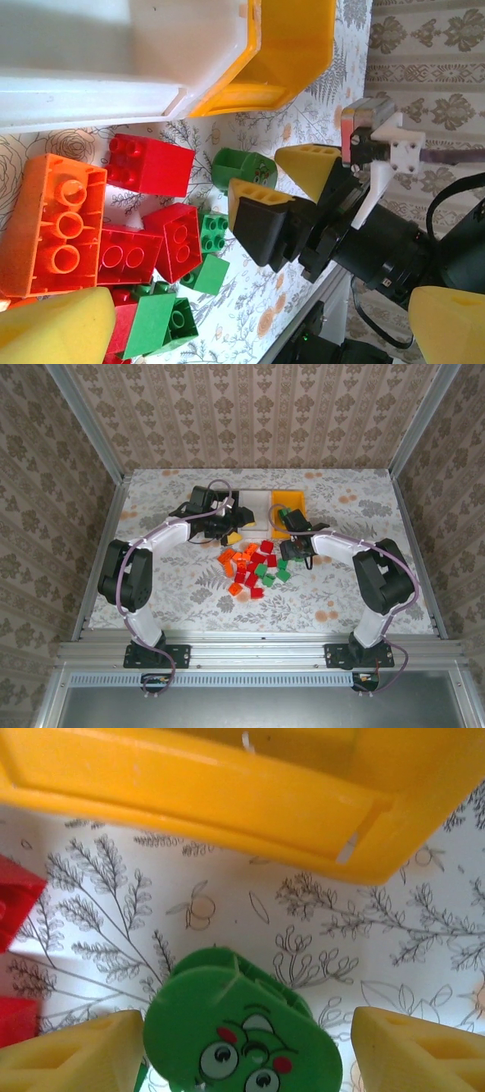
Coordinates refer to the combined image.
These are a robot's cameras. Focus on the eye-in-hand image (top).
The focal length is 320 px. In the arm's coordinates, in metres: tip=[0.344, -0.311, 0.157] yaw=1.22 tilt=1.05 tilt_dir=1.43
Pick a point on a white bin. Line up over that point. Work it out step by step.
White bin: pixel (91, 100)
Going straight down, the gripper lands at: (63, 224)
Error right in the picture: about 0.013 m
Error up in the picture: about 0.057 m
Picture right, in the arm's axes = (cos(yaw), sin(yaw)) = (cos(1.22), sin(1.22)) = (0.344, 0.939)
Picture up, in the arm's axes = (-sin(yaw), cos(yaw)) = (-0.939, 0.344)
Move = error right * picture right + error up * picture up = 0.013 * (0.344, 0.939) + 0.057 * (-0.939, 0.344) = (-0.049, 0.032) m
Target = tip + move = (0.344, -0.311) + (-0.049, 0.032) = (0.295, -0.279) m
Length of the move = sqrt((-0.049)^2 + 0.032^2) = 0.059 m
Lined up to begin with (within 0.02 m)? 0.059 >= 0.02, so no
